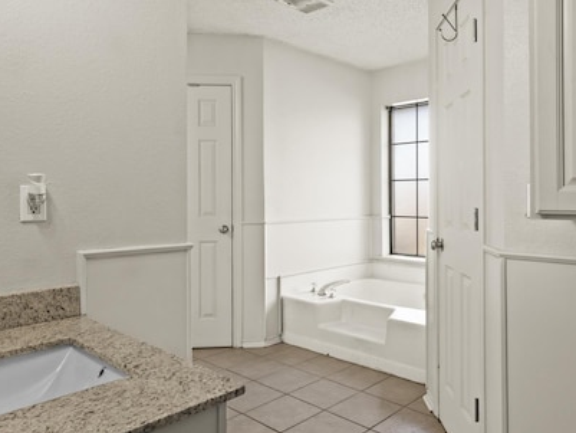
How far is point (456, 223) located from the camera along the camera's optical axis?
88.7 inches

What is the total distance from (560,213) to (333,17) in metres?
2.67

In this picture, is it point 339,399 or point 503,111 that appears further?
point 339,399

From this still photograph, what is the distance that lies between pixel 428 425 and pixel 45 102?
228 centimetres

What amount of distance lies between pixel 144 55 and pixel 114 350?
1.06 m

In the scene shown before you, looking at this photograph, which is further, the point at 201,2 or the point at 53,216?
the point at 201,2

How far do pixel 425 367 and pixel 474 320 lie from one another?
1131 mm

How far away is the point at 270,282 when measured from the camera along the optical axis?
405cm

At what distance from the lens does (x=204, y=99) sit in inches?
155

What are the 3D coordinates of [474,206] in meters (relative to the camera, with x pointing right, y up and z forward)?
(0.81, 0.04, 1.99)

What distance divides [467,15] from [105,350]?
187cm

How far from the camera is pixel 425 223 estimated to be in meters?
4.56

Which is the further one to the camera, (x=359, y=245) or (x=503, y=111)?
(x=359, y=245)

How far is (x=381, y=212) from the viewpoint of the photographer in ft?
15.6

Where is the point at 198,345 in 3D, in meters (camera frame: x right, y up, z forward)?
(-0.69, -1.02, 4.03)

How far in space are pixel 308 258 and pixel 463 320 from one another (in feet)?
7.36

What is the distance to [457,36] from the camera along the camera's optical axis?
7.09ft

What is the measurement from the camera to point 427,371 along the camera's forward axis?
280 centimetres

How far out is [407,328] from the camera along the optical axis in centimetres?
316

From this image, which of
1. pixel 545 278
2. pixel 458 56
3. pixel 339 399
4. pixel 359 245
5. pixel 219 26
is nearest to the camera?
pixel 545 278

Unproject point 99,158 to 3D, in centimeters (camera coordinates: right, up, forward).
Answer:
(-63, 20, 175)

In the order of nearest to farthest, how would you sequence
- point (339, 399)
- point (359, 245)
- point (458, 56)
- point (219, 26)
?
point (458, 56), point (339, 399), point (219, 26), point (359, 245)

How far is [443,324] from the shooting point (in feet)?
8.12
